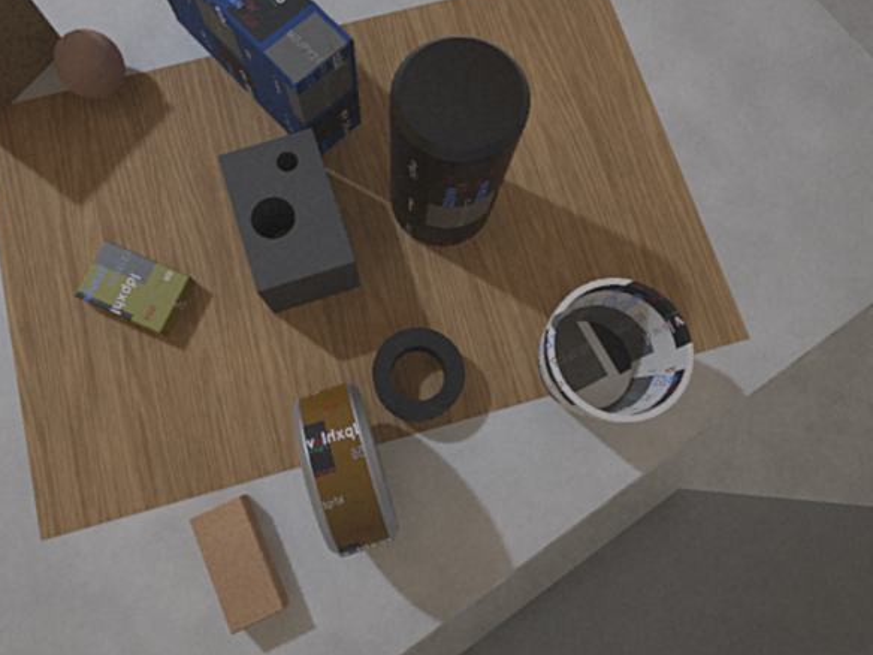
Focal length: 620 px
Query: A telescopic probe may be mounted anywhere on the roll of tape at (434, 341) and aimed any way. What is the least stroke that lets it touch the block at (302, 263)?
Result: 40 mm
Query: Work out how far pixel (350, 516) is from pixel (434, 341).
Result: 119 mm
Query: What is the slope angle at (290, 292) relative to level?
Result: 90°
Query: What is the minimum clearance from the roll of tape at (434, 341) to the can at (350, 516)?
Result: 9 mm
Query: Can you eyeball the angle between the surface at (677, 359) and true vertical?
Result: 4°
